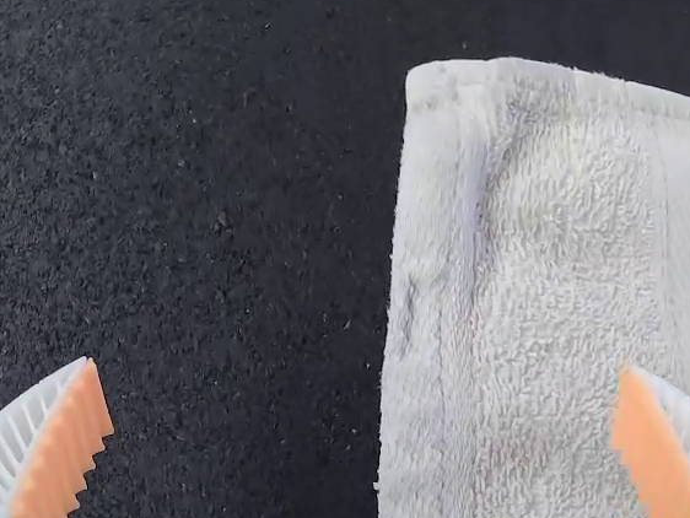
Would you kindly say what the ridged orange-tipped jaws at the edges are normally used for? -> Gripping objects
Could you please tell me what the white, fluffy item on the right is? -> A towel
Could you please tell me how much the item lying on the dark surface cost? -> I can't tell from the photo.
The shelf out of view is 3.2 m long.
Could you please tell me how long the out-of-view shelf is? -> 3.2 m
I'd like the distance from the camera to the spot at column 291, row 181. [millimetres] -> Roughly 155mm
